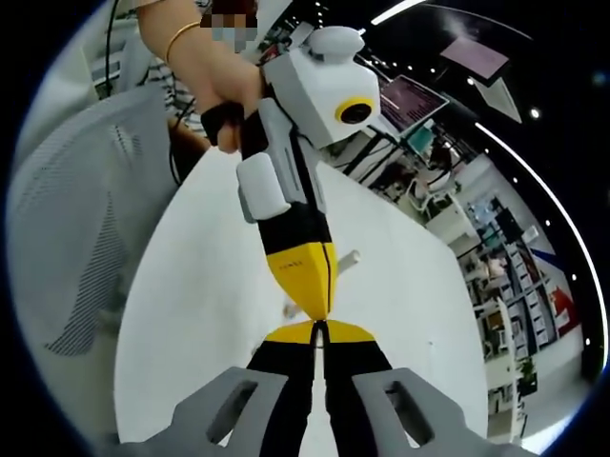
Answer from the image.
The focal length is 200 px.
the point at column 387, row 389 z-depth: 4.7 centimetres
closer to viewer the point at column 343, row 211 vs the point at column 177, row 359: the point at column 177, row 359
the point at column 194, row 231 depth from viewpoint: 23.5 centimetres
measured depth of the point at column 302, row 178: 13.9 centimetres
